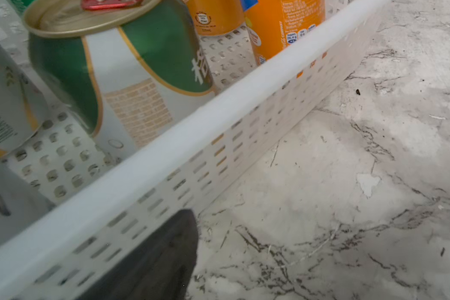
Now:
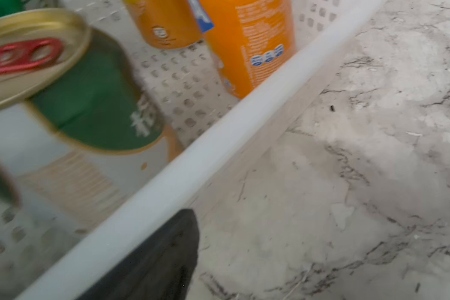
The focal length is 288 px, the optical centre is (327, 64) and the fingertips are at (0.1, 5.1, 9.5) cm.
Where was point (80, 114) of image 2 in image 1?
[154, 52]
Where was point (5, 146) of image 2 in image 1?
[101, 63]
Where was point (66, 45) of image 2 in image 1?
out of view
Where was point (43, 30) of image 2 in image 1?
out of view
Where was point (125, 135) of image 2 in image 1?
[186, 78]
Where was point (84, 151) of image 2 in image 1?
[156, 81]
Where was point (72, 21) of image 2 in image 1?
out of view
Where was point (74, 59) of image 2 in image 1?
[154, 3]
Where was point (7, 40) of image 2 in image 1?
out of view
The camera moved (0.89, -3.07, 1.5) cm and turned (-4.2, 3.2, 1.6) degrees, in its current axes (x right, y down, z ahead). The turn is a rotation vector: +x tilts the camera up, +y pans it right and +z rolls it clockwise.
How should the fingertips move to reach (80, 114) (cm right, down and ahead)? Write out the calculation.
Same point in image 1: (154, 52)
Lens distortion: small
With the camera's turn undone = (154, 52) rotated by (4.2, -3.2, -1.6) degrees = (130, 35)
Disparity in y = 35 - 114 = -79 px
Pixels from centre = 35 - 64 = -29 px
Depth = (focal length * move down - pixels from centre * move ahead) / disparity = (288 * (-3.07) - (-29) * 1.5) / (-79) = (-884.16 - (-43.5)) / (-79) = -840.66 / (-79) = 10.6 cm
Right of the camera = (x - centre x) * depth / focal length = (80 - 327) * 10.6 / 288 = -9.1 cm
Down from the camera = (y - centre y) * depth / focal length = (114 - 64) * 10.6 / 288 = 1.8 cm
From the fingertips = (right, down, depth) - fingertips = (-9.1, 1.8, 10.6) - (0.1, 5.1, 9.5) = (-9.2, -3.3, 1.1) cm
Between the fingers? no
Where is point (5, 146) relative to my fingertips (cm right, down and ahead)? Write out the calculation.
Same point in image 1: (101, 63)
Lens distortion: small
With the camera's turn undone = (101, 63) rotated by (4.2, -3.2, -1.6) degrees = (73, 48)
Disparity in y = 48 - 146 = -98 px
Pixels from centre = 48 - 64 = -16 px
Depth = (focal length * move down - pixels from centre * move ahead) / disparity = (288 * (-3.07) - (-16) * 1.5) / (-98) = (-884.16 - (-24)) / (-98) = -860.16 / (-98) = 8.8 cm
Right of the camera = (x - centre x) * depth / focal length = (5 - 327) * 8.8 / 288 = -9.8 cm
Down from the camera = (y - centre y) * depth / focal length = (146 - 64) * 8.8 / 288 = 2.5 cm
From the fingertips = (right, down, depth) - fingertips = (-9.8, 2.5, 8.8) - (0.1, 5.1, 9.5) = (-9.9, -2.6, -0.7) cm
Between the fingers? no
